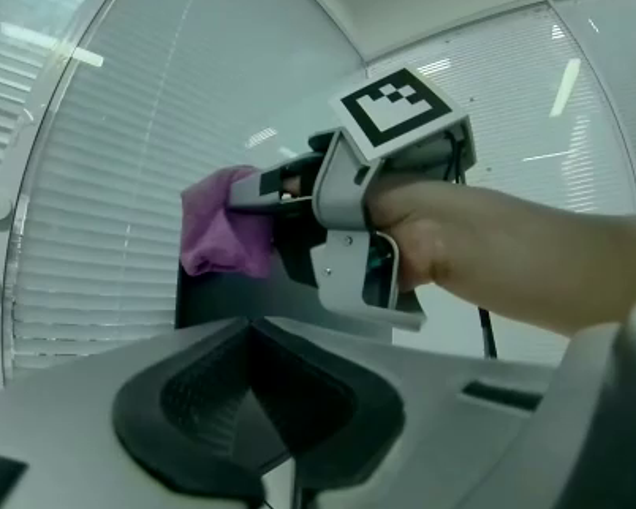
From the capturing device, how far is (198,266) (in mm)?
199

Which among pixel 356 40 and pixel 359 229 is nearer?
pixel 359 229

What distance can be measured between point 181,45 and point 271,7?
1.586 ft

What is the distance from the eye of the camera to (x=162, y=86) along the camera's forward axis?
0.28 metres

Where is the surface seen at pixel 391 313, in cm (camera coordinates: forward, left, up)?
(14.5, -4.3, -3.5)

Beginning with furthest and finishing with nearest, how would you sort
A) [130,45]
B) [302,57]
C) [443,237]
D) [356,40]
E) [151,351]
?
[356,40] → [302,57] → [130,45] → [443,237] → [151,351]

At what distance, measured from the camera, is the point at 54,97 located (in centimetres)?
14.5

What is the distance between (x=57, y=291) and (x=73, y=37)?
379mm

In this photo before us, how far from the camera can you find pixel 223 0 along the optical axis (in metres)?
0.37

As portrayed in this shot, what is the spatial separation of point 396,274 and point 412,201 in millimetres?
43

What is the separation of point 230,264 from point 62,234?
23.9 centimetres

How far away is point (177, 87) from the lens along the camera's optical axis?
1.013ft

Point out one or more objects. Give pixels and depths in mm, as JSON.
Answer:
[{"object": "cloth", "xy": [225, 223], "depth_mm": 196}]

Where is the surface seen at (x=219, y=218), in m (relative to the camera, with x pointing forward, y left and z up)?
(0.197, 0.087, 0.030)

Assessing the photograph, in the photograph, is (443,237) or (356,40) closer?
(443,237)

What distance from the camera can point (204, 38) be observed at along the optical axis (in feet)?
1.11

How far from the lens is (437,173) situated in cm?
15.7

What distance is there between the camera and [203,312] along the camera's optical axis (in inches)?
8.44
